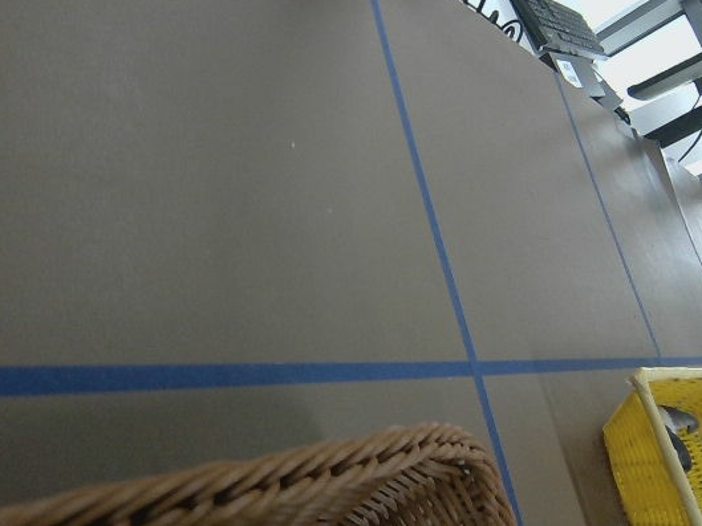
- Pick the nearer of pixel (260, 512) and pixel (658, 312).
1: pixel (260, 512)
2: pixel (658, 312)
- 1: pixel (260, 512)
- Can you estimate how far pixel (260, 512) is from pixel (595, 464)?
1: 23.4 centimetres
2: 14.1 centimetres
3: 38.6 centimetres
- 3: 38.6 centimetres
- How far off is pixel (485, 439) from whoever took this picture?
1: 39.3 centimetres
2: 164.6 centimetres
3: 80.5 centimetres
- 1: 39.3 centimetres
- farther from camera: pixel (595, 464) than pixel (502, 451)?
1: No
2: Yes
- 2: Yes
